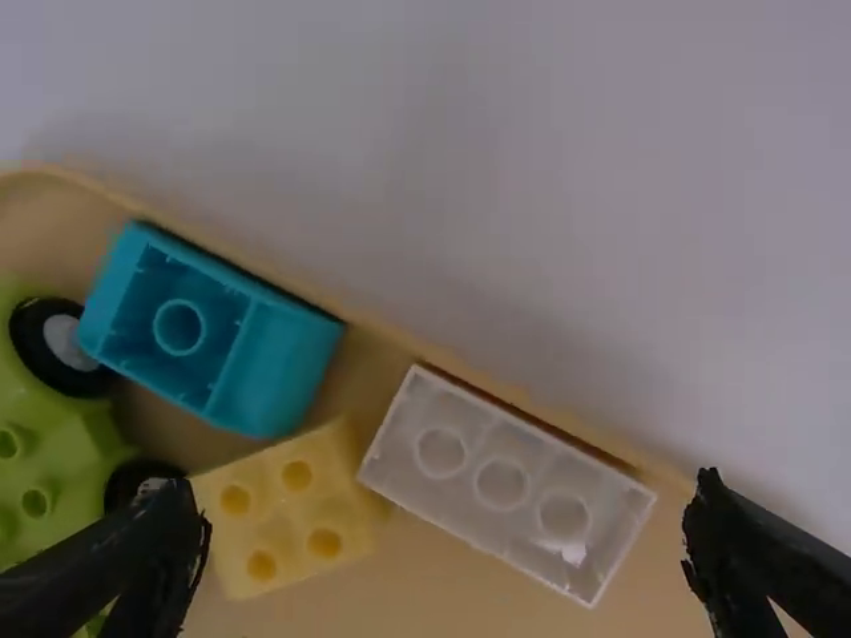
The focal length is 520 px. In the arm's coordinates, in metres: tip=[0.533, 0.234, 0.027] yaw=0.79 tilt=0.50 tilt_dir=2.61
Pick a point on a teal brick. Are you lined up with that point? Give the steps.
Teal brick: pixel (206, 334)
Spot straight below the gripper: (455, 470)
Error right in the picture: about -0.056 m
Error up in the picture: about 0.033 m
Picture right, in the arm's axes = (cos(yaw), sin(yaw)) = (cos(0.79), sin(0.79)) = (0.704, 0.710)
Picture up, in the arm's axes = (-sin(yaw), cos(yaw)) = (-0.710, 0.704)
Move = error right * picture right + error up * picture up = -0.056 * (0.704, 0.710) + 0.033 * (-0.710, 0.704) = (-0.063, -0.017) m
Target = tip + move = (0.533, 0.234) + (-0.063, -0.017) = (0.470, 0.217) m
Distance to move = sqrt((-0.063)^2 + (-0.017)^2) = 0.065 m
Lined up (within 0.02 m)? 0.065 >= 0.02, so no
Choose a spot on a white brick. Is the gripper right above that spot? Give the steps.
White brick: pixel (505, 483)
Spot straight below the gripper: (455, 470)
Error right in the picture: about 0.012 m
Error up in the picture: about -0.002 m
Picture right, in the arm's axes = (cos(yaw), sin(yaw)) = (cos(0.79), sin(0.79)) = (0.704, 0.710)
Picture up, in the arm's axes = (-sin(yaw), cos(yaw)) = (-0.710, 0.704)
Move = error right * picture right + error up * picture up = 0.012 * (0.704, 0.710) + (-0.002) * (-0.710, 0.704) = (0.010, 0.007) m
Target = tip + move = (0.533, 0.234) + (0.010, 0.007) = (0.543, 0.241) m
Distance to move = sqrt(0.010^2 + 0.007^2) = 0.012 m
Lined up (within 0.02 m)? 0.012 < 0.02, so yes
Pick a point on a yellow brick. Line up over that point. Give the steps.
Yellow brick: pixel (281, 508)
Spot straight below the gripper: (455, 470)
Error right in the picture: about -0.040 m
Error up in the picture: about -0.007 m
Picture right, in the arm's axes = (cos(yaw), sin(yaw)) = (cos(0.79), sin(0.79)) = (0.704, 0.710)
Picture up, in the arm's axes = (-sin(yaw), cos(yaw)) = (-0.710, 0.704)
Move = error right * picture right + error up * picture up = -0.040 * (0.704, 0.710) + (-0.007) * (-0.710, 0.704) = (-0.023, -0.033) m
Target = tip + move = (0.533, 0.234) + (-0.023, -0.033) = (0.510, 0.201) m
Distance to move = sqrt((-0.023)^2 + (-0.033)^2) = 0.040 m
Lined up before the move (within 0.02 m)? 0.040 >= 0.02, so no
